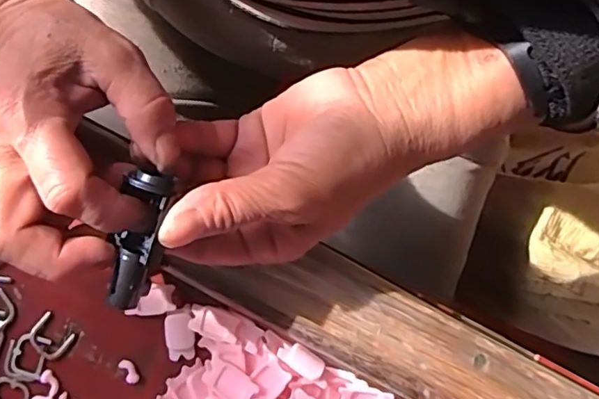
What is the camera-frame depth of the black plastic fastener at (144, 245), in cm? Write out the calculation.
Opposite edges: (151, 166), (123, 311)
Real span across the line of sight ≈ 5.8 cm
Apparent span = √((151 - 123)² + (311 - 166)²) = 148 px
Focal length ≈ 550 px
Distance from the camera = focal length × real span / apparent span = 550 × 5.8 / 148 = 21.6 cm
